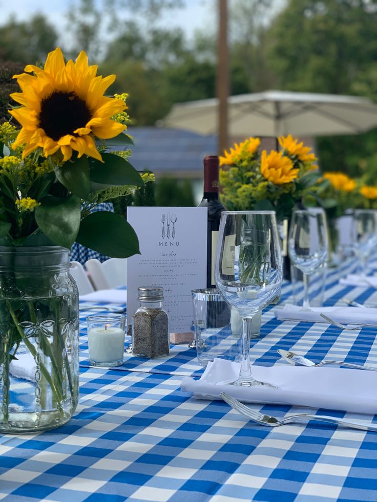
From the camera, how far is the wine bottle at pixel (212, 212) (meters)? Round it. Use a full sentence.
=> From the viewpoint of this photo, the wine bottle at pixel (212, 212) is 1.7 m away.
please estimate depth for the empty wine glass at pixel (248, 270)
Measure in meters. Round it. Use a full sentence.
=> The estimated depth of the empty wine glass at pixel (248, 270) from the camera is 1.3 m.
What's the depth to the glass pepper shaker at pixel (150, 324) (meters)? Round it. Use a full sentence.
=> The estimated depth of the glass pepper shaker at pixel (150, 324) from the camera is 1.5 m.
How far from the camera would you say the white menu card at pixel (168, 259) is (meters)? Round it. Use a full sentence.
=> Along the camera's viewing axis, the white menu card at pixel (168, 259) is 1.6 m out.
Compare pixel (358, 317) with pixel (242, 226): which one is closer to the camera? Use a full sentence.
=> Out of pixel (358, 317) and pixel (242, 226), closest to the camera is pixel (242, 226).
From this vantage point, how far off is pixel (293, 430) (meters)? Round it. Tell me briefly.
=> Pixel (293, 430) has a depth from the camera of 1.2 m.
